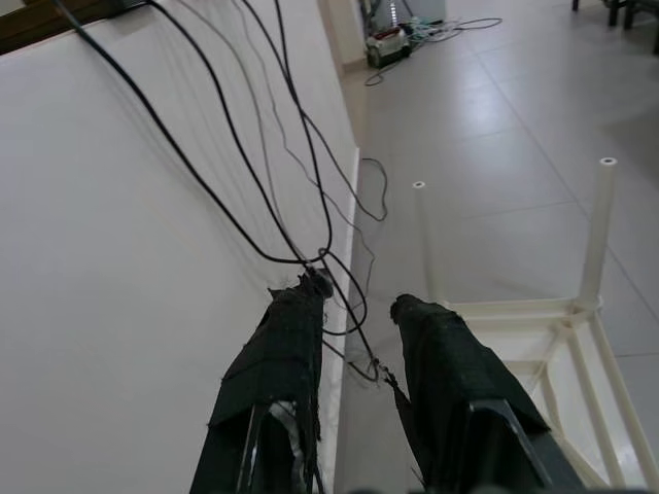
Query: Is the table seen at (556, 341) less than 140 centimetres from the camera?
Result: yes
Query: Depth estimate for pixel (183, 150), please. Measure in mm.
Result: 454 millimetres
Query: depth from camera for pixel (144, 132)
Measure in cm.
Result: 39.4 centimetres
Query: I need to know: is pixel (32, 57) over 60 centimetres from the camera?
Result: no
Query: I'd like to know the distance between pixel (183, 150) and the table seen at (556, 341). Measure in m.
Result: 0.842 metres
